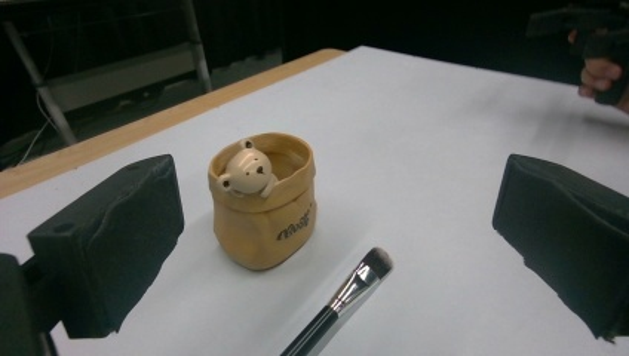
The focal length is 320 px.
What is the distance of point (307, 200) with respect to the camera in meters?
0.243

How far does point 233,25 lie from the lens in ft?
7.579

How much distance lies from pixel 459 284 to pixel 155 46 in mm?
1980

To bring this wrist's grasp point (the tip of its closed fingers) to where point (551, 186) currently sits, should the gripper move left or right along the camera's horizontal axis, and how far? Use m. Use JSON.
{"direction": "right", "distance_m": 0.043}

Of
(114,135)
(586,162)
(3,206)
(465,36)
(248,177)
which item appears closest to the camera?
(248,177)

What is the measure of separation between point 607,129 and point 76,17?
1.895 m

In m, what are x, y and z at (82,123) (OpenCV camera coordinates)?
(-1.241, -0.291, 1.707)

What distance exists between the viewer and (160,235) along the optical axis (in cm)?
7.2

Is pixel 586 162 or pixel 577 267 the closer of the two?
pixel 577 267

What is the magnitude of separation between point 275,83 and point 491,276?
43.9cm

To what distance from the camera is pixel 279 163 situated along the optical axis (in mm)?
275

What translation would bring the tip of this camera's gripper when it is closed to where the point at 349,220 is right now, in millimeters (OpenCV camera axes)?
(21, 36, 180)

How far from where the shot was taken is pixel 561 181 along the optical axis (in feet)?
0.233

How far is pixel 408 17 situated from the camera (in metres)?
0.844

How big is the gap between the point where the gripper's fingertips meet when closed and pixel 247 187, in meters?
0.095

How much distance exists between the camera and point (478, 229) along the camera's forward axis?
281 millimetres

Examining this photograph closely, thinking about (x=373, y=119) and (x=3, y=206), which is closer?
(x=3, y=206)

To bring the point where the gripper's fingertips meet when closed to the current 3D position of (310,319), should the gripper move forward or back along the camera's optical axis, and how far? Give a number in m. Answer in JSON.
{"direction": "forward", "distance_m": 0.105}

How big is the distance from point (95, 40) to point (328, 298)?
1.853m

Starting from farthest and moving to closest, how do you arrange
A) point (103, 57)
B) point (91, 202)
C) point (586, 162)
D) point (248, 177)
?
point (103, 57) → point (586, 162) → point (248, 177) → point (91, 202)

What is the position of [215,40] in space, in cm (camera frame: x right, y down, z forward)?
(-69.4, -96.7, 225.5)

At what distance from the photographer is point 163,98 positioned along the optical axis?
1983 mm

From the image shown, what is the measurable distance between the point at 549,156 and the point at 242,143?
0.358 meters

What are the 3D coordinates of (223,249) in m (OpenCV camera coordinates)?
(-0.075, 0.059, 0.266)

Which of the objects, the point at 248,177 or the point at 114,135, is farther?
the point at 114,135

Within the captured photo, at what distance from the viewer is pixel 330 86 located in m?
0.543

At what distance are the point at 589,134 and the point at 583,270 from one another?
0.456 metres
